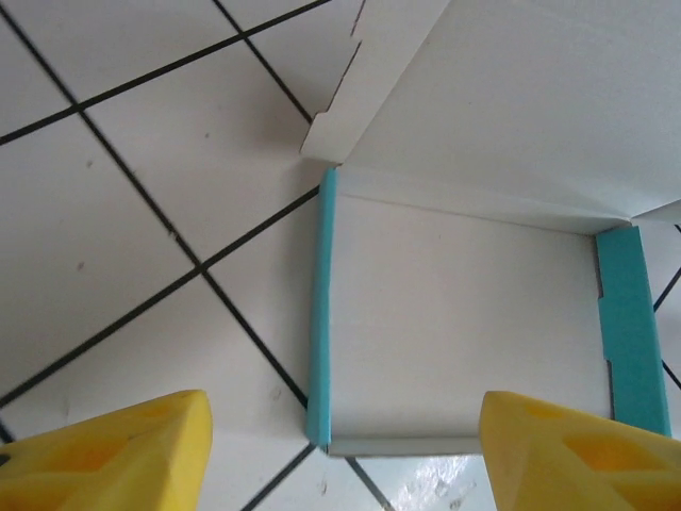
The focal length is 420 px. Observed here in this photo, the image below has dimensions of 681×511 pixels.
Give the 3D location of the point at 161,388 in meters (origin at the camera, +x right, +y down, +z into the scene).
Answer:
(-0.079, 0.058, 0.186)

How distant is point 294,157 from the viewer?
0.235m

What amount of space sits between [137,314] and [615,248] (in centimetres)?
29.0

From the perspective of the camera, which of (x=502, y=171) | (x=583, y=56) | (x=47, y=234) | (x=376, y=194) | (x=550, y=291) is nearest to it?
(x=583, y=56)

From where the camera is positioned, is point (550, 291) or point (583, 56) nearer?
point (583, 56)

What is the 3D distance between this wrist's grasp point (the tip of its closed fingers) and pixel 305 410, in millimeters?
118

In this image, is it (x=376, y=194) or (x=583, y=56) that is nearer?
(x=583, y=56)

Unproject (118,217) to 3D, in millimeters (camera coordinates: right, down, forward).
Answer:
(-104, -19, 199)

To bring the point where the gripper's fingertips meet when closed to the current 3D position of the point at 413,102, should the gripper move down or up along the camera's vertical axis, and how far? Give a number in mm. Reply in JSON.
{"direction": "up", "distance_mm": 96}

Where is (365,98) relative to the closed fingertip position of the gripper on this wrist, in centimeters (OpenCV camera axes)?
(0.9, -9.6, 6.9)

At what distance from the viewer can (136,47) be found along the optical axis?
0.223 m

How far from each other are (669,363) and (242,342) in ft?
0.933

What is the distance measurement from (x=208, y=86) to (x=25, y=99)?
0.086 meters

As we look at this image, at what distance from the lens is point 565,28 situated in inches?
5.20

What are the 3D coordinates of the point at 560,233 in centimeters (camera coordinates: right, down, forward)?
(14.9, -1.6, 28.2)

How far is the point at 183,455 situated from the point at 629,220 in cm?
29.8

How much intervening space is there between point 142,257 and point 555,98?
0.191 metres

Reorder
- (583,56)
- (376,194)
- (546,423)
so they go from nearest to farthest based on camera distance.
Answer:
(546,423) → (583,56) → (376,194)

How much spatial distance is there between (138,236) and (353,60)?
5.06 inches

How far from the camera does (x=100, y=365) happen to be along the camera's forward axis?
0.181 meters

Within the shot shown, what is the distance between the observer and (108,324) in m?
0.186

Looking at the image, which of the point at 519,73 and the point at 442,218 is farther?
the point at 442,218

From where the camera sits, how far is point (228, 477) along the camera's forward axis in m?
0.186

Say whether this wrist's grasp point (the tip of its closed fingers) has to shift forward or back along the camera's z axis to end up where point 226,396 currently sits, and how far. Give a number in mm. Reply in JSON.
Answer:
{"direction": "forward", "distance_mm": 100}

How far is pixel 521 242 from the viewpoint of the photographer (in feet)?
0.885

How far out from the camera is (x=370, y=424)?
211 mm

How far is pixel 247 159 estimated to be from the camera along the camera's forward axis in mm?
226
